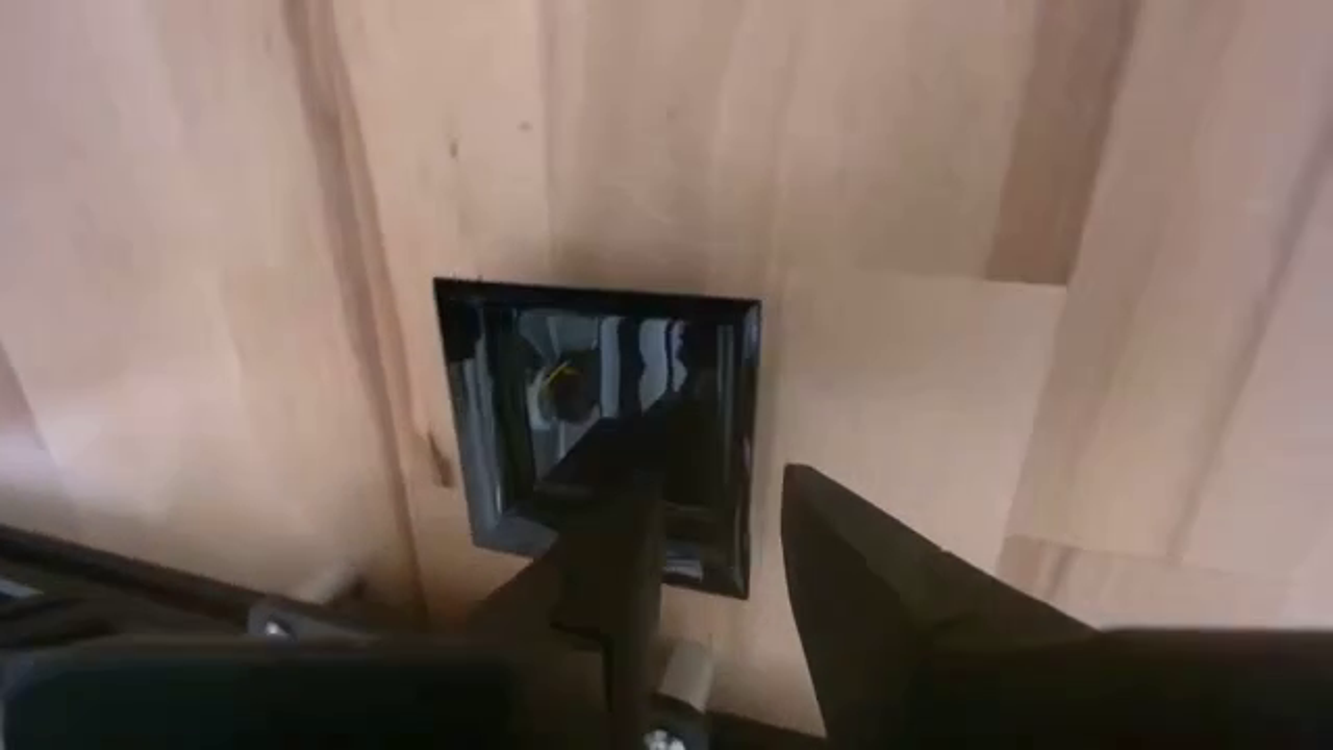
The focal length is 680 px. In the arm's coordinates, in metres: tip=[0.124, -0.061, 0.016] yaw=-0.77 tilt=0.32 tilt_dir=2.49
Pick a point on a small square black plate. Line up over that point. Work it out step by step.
Small square black plate: at (594, 426)
Where the gripper would land: (738, 465)
Gap right in the picture ≈ -0.027 m
Gap up in the picture ≈ 0.003 m
Picture right, in the arm's axes = (cos(yaw), sin(yaw)) = (cos(-0.77), sin(-0.77)) = (0.718, -0.696)
Picture up, in the arm's axes = (-sin(yaw), cos(yaw)) = (0.696, 0.718)
Move = gap right · picture right + gap up · picture up = -0.027 · (0.718, -0.696) + 0.003 · (0.696, 0.718) = (-0.017, 0.021) m
New position = tip + move = (0.124, -0.061) + (-0.017, 0.021) = (0.107, -0.040) m
Length of the move = √((-0.017)² + 0.021²) = 0.027 m
Lined up already (within 0.02 m)? 0.027 ≥ 0.02, so no
